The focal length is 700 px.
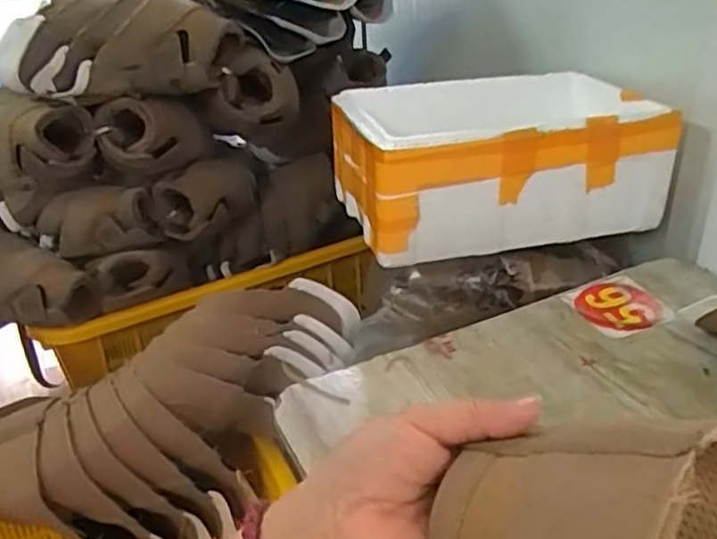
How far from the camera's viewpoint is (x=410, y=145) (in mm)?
818

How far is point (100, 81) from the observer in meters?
1.015

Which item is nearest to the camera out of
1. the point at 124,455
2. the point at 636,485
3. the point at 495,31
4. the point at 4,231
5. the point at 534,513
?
the point at 636,485

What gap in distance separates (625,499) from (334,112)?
851 mm

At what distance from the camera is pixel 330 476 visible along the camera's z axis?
31.7 cm

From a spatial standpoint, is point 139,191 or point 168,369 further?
point 139,191

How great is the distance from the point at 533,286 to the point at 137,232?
26.14 inches

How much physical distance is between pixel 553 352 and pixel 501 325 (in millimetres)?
72

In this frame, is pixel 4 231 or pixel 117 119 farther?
pixel 4 231

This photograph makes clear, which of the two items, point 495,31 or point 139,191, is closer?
point 139,191

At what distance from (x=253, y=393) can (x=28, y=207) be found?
2.006 feet

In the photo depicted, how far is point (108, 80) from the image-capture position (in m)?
1.013

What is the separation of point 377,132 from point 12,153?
60.0cm

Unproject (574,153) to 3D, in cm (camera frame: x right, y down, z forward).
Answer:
(26.9, -14.4, 87.3)

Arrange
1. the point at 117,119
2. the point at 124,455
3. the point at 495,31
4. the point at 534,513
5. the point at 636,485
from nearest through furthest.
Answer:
the point at 636,485 < the point at 534,513 < the point at 124,455 < the point at 117,119 < the point at 495,31

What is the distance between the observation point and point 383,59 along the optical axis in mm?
1219

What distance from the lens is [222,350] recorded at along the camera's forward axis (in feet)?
2.755

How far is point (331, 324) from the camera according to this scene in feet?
3.048

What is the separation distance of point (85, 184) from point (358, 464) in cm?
105.2

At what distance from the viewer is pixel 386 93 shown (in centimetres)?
105.1

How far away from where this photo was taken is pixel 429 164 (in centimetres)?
82.7

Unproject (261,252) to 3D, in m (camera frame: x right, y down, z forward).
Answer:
(-0.190, -0.034, 1.382)

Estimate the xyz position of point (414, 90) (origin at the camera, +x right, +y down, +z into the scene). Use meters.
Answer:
(0.086, -0.275, 1.079)
